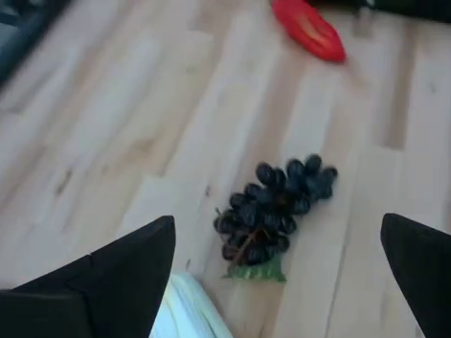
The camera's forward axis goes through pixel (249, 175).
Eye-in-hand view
- What is the vector from the point where the gripper's fingertips close together to the orange-red pepper? Camera axes: x right, y down, z forward. Unit: centimeters.
= (6.5, -20.2, 27.7)
- Taking the point where the gripper's fingers meet when closed as the origin, give the x, y, z location of the green leaf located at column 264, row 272 in centimeters along the camera axes, x right, y down, z forward.
= (0.2, 6.0, 14.4)
